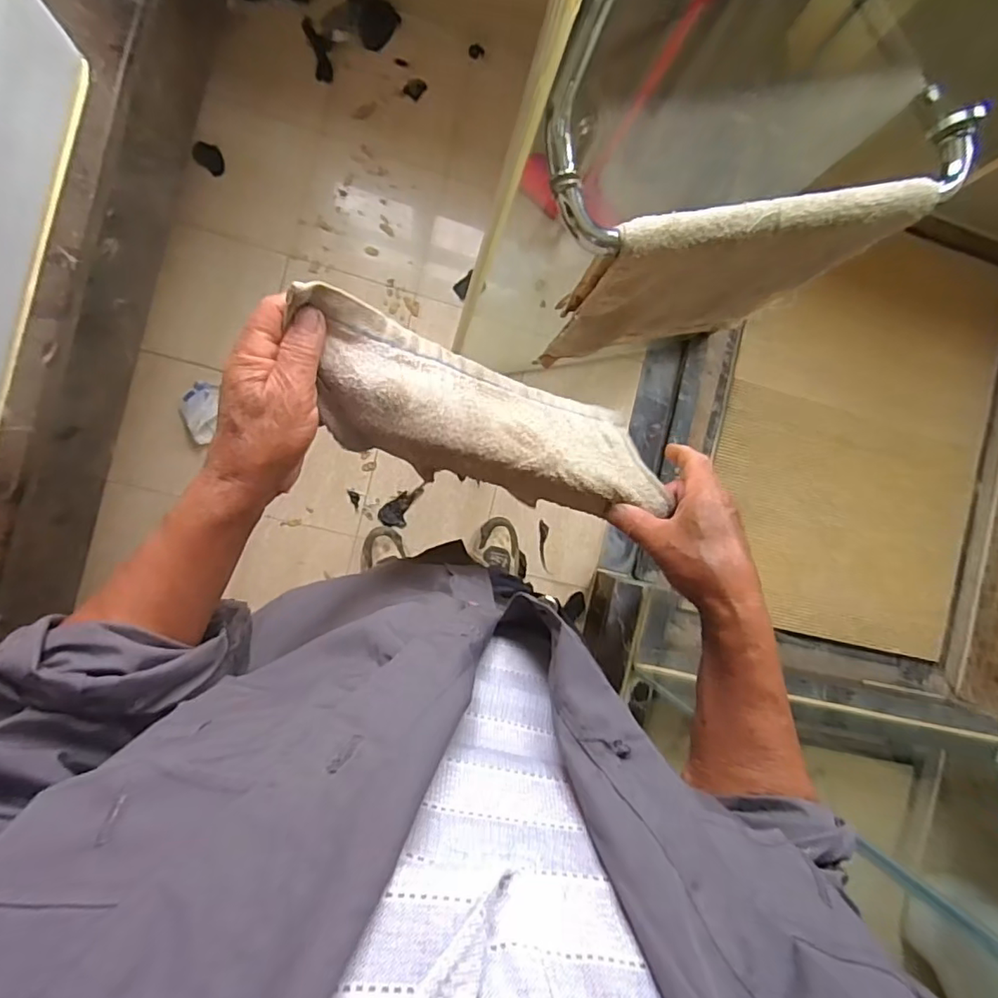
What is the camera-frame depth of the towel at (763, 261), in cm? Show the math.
Edge pixels: (541, 363), (938, 188)
Actual size across the view ≈ 56.2 cm
Apparent size = sqrt((938 - 541)^2 + (363 - 188)^2) = 434 px
Focal length ≈ 560 px
Distance from the camera = focal length * actual size / apparent size = 560 * 56.2 / 434 = 72.5 cm
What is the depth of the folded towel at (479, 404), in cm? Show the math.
Edge pixels: (287, 316), (660, 483)
Actual size across the view ≈ 33.9 cm
Apparent size = sqrt((660 - 287)^2 + (483 - 316)^2) = 409 px
Distance from the camera = focal length * actual size / apparent size = 560 * 33.9 / 409 = 46.4 cm
